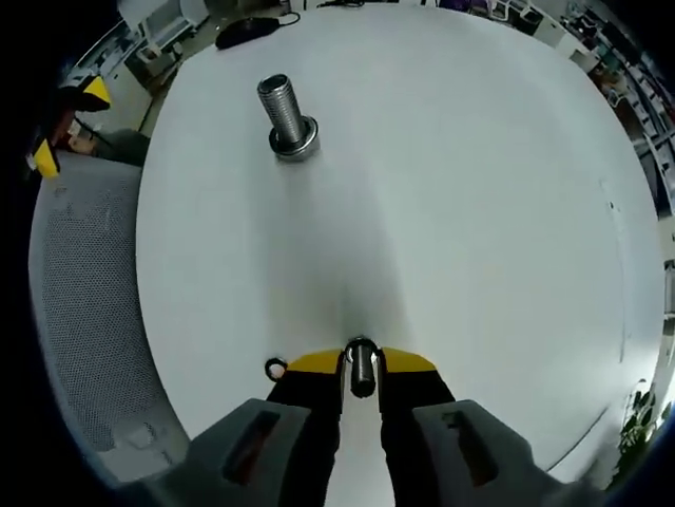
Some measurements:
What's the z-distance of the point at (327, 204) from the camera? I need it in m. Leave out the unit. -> 0.147
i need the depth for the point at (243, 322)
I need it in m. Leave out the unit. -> 0.135
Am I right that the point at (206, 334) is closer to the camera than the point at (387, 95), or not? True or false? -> True.
